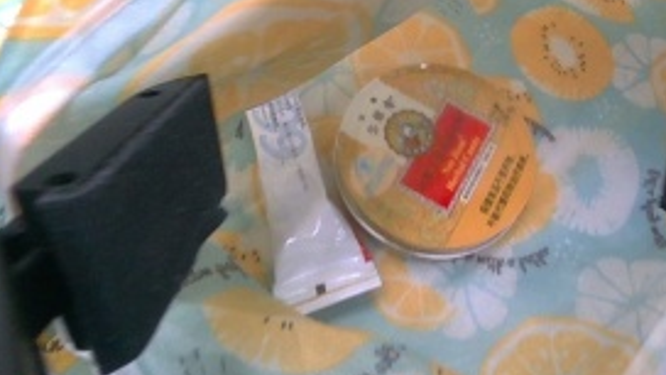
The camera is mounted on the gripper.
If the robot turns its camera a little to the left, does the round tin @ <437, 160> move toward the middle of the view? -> no
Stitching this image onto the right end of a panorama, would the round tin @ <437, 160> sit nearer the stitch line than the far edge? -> no
